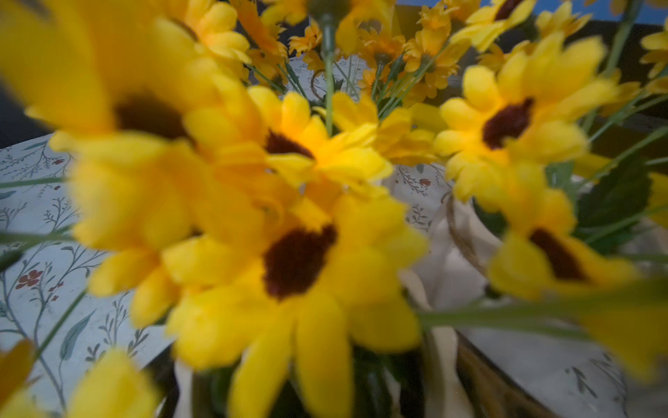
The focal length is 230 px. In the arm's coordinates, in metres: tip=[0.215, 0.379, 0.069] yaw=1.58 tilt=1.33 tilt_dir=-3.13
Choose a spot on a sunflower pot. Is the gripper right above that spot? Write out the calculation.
Sunflower pot: pixel (390, 401)
Where the gripper would land: (327, 385)
Gap right in the image: about 0.021 m
Gap up in the image: about -0.020 m
Image right, in the arm's axes = (cos(yaw), sin(yaw)) = (cos(1.58), sin(1.58)) = (-0.009, 1.000)
Image up, in the arm's axes = (-sin(yaw), cos(yaw)) = (-1.000, -0.009)
Move = gap right * image right + gap up * image up = 0.021 * (-0.009, 1.000) + (-0.020) * (-1.000, -0.009) = (0.020, 0.021) m
New position = tip + move = (0.215, 0.379) + (0.020, 0.021) = (0.235, 0.400) m
Length of the move = sqrt(0.020^2 + 0.021^2) = 0.029 m
Lined up (within 0.02 m)? 0.029 >= 0.02, so no
